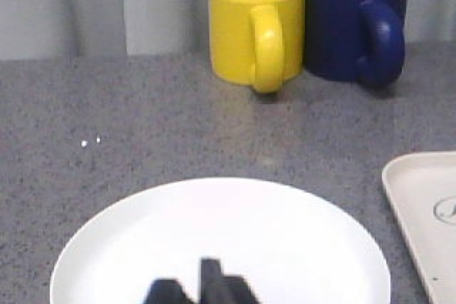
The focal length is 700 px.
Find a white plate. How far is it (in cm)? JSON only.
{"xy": [312, 266], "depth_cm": 41.5}
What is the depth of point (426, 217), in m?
0.448
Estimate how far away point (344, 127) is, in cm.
56.0
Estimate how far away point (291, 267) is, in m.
0.417
